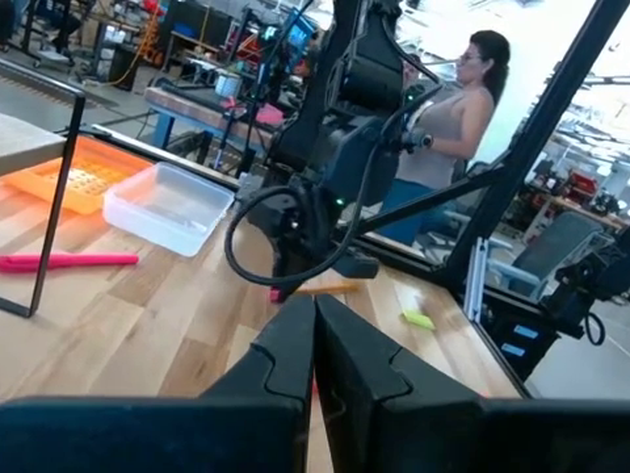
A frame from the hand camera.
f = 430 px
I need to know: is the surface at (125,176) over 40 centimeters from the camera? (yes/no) yes
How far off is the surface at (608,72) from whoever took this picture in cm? 409.2
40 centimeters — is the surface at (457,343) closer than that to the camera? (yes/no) no
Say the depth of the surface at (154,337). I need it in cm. 36.1
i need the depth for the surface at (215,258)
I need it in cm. 54.0
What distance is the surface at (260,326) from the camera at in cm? 44.5
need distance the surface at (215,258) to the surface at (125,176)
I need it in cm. 23.4
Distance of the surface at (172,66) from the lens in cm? 395.6
